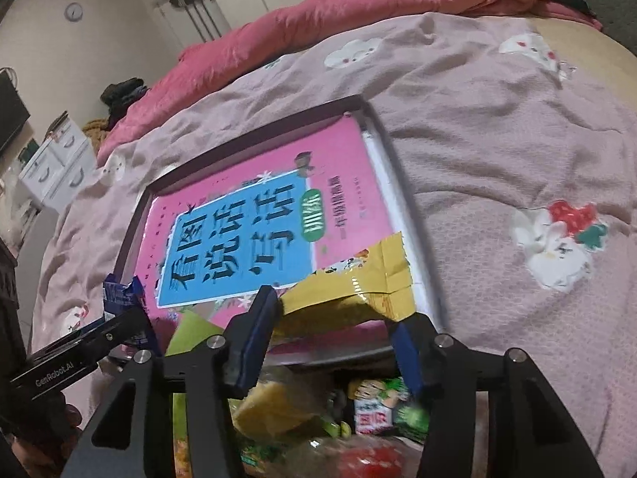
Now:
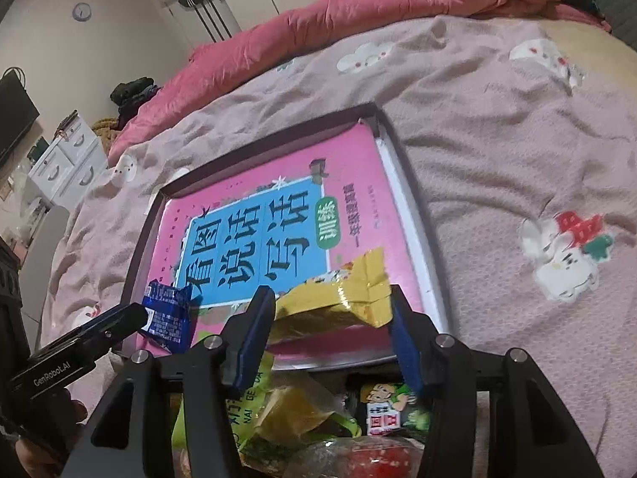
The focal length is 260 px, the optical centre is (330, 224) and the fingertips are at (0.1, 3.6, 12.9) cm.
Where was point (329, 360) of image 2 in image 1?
[315, 356]
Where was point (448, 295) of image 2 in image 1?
[437, 286]
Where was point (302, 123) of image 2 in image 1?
[287, 117]
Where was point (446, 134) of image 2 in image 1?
[433, 125]
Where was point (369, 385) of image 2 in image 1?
[356, 381]
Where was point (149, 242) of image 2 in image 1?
[135, 240]
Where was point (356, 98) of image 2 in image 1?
[342, 92]
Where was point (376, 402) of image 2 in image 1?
[364, 398]
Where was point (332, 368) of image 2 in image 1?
[318, 364]
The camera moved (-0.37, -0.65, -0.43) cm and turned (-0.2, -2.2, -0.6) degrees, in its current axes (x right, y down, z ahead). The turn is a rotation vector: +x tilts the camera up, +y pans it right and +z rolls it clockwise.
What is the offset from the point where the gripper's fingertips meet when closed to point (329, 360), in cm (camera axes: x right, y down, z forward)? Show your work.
Match in image 1: (315, 356)
Lens distortion: too large to triangulate
Estimated depth ≈ 14.0 cm
Right of the camera ≈ -0.1 cm
Down from the camera ≈ 8.1 cm
Offset = (right, down, depth) - fingertips = (-0.1, 8.1, 14.0) - (0.1, 3.6, 12.9) = (-0.2, 4.5, 1.1) cm
Between the fingers? no
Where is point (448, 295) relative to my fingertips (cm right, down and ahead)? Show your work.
Match in image 1: (437, 286)
Lens distortion: too large to triangulate
Estimated depth ≈ 12.0 cm
Right of the camera ≈ 6.0 cm
Down from the camera ≈ 3.7 cm
Offset = (right, down, depth) - fingertips = (6.0, 3.7, 12.0) - (0.1, 3.6, 12.9) = (5.9, 0.1, -0.9) cm
Between the fingers? no
